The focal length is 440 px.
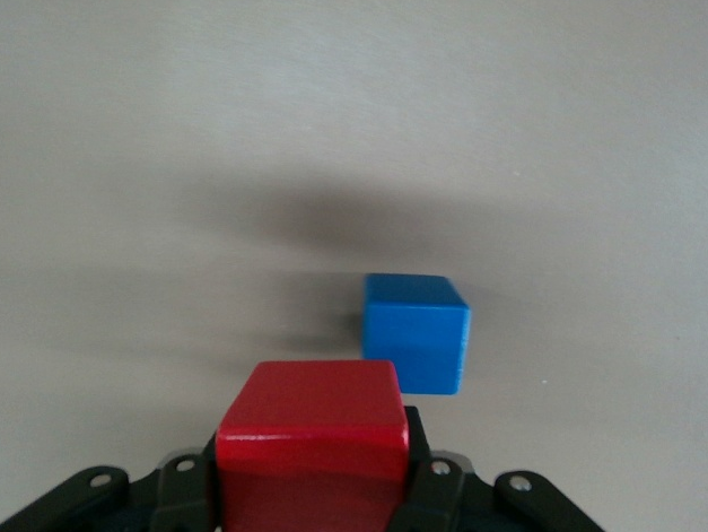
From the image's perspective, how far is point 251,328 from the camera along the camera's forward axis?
0.866 feet

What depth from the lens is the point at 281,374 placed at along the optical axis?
0.151 meters

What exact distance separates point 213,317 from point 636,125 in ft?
0.858

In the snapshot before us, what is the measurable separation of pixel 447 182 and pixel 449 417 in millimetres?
152

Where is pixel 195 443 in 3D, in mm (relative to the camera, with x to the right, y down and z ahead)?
(-104, 117, 286)

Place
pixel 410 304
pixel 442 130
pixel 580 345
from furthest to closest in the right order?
pixel 580 345
pixel 442 130
pixel 410 304

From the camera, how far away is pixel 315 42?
22.1cm

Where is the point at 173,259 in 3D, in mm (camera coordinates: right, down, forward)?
(-104, -4, 251)

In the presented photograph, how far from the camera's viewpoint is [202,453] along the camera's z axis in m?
0.124

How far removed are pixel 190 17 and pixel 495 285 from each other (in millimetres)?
218

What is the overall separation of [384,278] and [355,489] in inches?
5.53

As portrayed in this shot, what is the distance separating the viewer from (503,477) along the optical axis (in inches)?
4.32

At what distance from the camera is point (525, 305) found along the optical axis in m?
0.263

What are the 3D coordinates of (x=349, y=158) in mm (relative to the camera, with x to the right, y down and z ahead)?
(-2, -58, 237)

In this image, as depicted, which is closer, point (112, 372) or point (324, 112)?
point (324, 112)

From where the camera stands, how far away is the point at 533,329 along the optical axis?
0.876ft

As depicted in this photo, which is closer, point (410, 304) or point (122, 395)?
point (410, 304)

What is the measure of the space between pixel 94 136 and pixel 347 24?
0.477 feet

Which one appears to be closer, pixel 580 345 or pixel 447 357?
pixel 447 357

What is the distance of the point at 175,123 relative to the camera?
23.1 cm

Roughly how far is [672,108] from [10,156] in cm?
35.7

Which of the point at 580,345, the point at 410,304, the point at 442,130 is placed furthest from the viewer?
the point at 580,345

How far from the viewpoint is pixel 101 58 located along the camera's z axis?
22.2 centimetres
